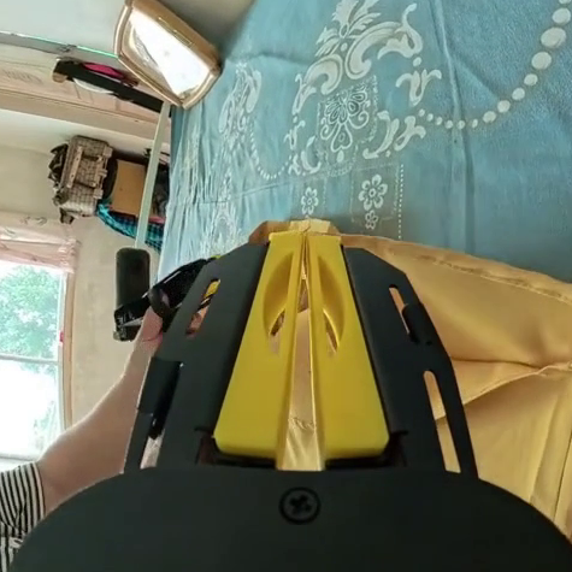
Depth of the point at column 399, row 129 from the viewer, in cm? 30.7
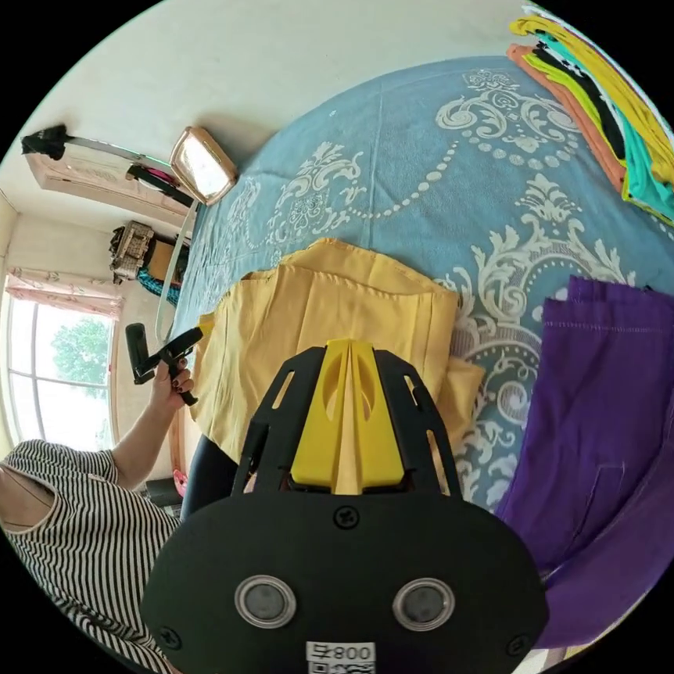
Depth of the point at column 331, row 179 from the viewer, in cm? 37.7
